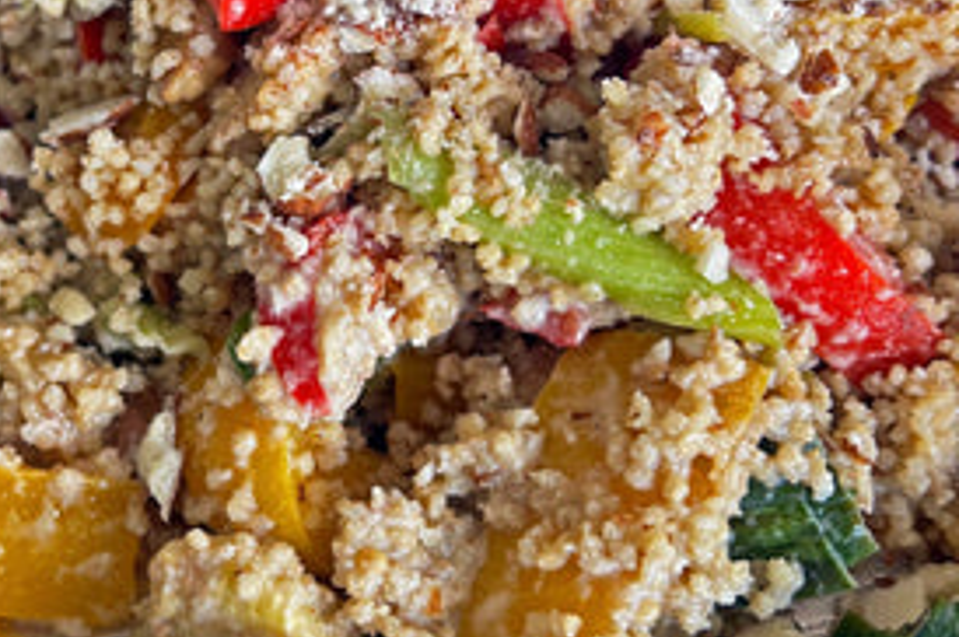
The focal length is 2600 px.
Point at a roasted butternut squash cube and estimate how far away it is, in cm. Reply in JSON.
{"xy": [607, 530], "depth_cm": 29.1}
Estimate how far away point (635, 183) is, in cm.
29.6
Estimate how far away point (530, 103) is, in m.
0.308
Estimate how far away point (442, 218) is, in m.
0.298
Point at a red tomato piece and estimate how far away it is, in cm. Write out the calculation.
Location: (824, 281)
Opposite edges: (722, 190), (925, 362)
Size in the image = sqrt((925 - 722)^2 + (362 - 190)^2) = 266 px
Real size ≈ 3.1 cm
Depth = focal length * real size / size in the image = 2600 * 3.1 / 266 = 30.3 cm
